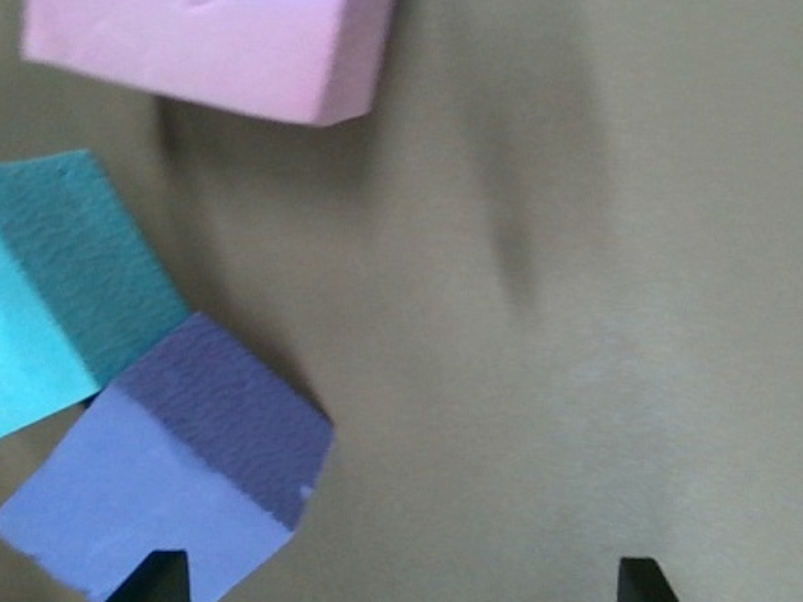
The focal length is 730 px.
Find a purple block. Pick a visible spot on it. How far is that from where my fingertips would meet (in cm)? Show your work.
Where the fingertips would meet: at (404, 594), depth ≈ 16.4 cm
Purple block: at (166, 471), depth ≈ 18.3 cm
Forward = object depth - fingertip depth = 18.3 - 16.4 = 1.9 cm
Right of the fingertips ≈ -6.1 cm
Down from the fingertips ≈ -2.4 cm
Total distance = sqrt(forward^2 + right^2 + down^2) = sqrt(1.9^2 + (-6.1)^2 + (-2.4)^2) = 6.8 cm
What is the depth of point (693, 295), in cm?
22.1
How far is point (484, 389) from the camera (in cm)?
23.4
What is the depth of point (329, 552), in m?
0.258
